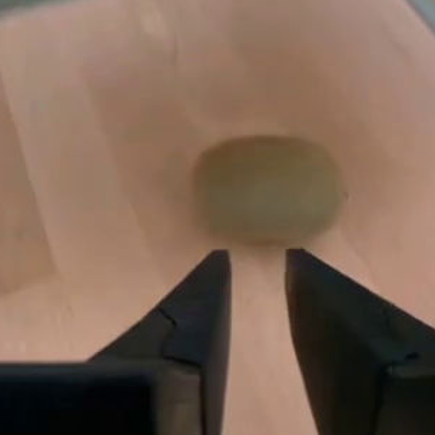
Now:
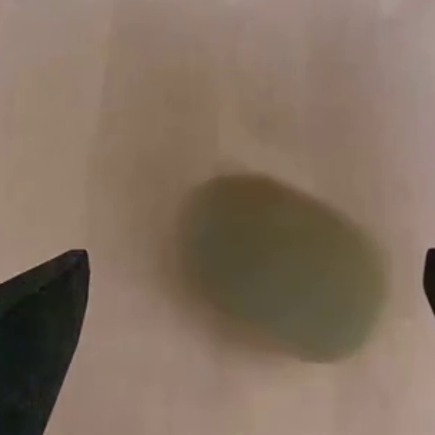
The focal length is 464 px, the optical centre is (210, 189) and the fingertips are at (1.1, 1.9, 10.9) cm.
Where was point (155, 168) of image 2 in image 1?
[163, 170]
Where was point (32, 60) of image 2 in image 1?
[57, 149]
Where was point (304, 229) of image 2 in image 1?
[275, 157]
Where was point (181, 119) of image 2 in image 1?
[164, 132]
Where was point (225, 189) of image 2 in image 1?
[212, 158]
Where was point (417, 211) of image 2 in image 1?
[351, 107]
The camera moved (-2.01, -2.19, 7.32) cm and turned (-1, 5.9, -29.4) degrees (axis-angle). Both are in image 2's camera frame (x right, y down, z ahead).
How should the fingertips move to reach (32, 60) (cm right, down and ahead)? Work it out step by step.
Same point in image 1: (57, 149)
Lens distortion: small
With the camera's turn undone = (57, 149) rotated by (1, -5.9, 29.4) degrees = (47, 54)
Shift in x = 47 - 32 = 15 px
Pixels from centre = 47 - 210 = -163 px
Depth = (focal length * move right - pixels from centre * move ahead) / shift = (464 * (-2.01) - (-163) * 7.32) / 15 = (-932.64 - (-1193.16)) / 15 = 260.52 / 15 = 17.4 cm
Right of the camera = (x - centre x) * depth / focal length = (32 - 210) * 17.4 / 464 = -6.7 cm
Down from the camera = (y - centre y) * depth / focal length = (60 - 189) * 17.4 / 464 = -4.8 cm
From the fingertips = (right, down, depth) - fingertips = (-6.7, -4.8, 17.4) - (1.1, 1.9, 10.9) = (-7.8, -6.7, 6.5) cm
Between the fingers? no
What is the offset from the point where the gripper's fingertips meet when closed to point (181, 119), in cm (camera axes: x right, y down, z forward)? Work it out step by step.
Same point in image 1: (164, 132)
Lens distortion: small
With the camera's turn undone = (164, 132) rotated by (1, -5.9, 29.4) degrees = (154, 96)
Shift in x = 154 - 181 = -27 px
Pixels from centre = 154 - 210 = -56 px
Depth = (focal length * move right - pixels from centre * move ahead) / shift = (464 * (-2.01) - (-56) * 7.32) / (-27) = (-932.64 - (-409.92)) / (-27) = -522.72 / (-27) = 19.4 cm
Right of the camera = (x - centre x) * depth / focal length = (181 - 210) * 19.4 / 464 = -1.2 cm
Down from the camera = (y - centre y) * depth / focal length = (119 - 189) * 19.4 / 464 = -2.9 cm
From the fingertips = (right, down, depth) - fingertips = (-1.2, -2.9, 19.4) - (1.1, 1.9, 10.9) = (-2.3, -4.8, 8.5) cm
Between the fingers? no
